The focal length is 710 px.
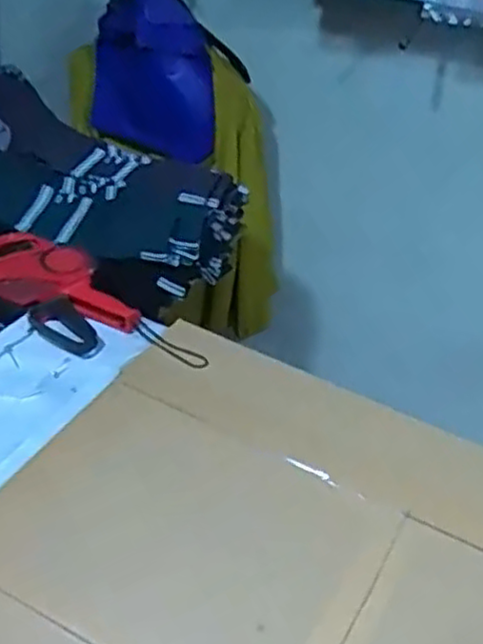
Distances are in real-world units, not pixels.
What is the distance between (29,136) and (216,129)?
1.552ft

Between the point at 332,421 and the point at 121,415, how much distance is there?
0.23m

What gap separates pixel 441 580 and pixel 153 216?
708 millimetres

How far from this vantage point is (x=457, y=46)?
153.5 centimetres

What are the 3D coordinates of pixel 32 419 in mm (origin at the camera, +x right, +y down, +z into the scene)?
(-224, 108, 786)

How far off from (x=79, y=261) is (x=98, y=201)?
0.26 m

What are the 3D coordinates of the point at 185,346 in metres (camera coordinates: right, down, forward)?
(-0.066, 0.031, 0.857)

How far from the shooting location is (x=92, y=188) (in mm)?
1156

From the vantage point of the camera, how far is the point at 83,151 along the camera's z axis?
1207 mm

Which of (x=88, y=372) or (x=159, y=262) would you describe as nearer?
(x=88, y=372)

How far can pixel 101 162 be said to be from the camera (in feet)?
3.97

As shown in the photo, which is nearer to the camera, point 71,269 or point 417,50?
point 71,269

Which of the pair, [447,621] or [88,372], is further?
[88,372]

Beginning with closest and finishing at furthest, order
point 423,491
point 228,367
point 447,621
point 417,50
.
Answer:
point 447,621
point 423,491
point 228,367
point 417,50

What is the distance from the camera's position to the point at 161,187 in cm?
115.8

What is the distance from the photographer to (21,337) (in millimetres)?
875

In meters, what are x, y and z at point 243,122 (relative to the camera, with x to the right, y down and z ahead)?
(0.008, -0.424, 1.594)

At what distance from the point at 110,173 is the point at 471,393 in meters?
1.22

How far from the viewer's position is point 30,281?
2.951 feet

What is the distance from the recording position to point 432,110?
1.66 metres

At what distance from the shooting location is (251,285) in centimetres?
175.9

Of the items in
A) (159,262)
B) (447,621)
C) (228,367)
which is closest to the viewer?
(447,621)

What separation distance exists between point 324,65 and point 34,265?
1043 millimetres
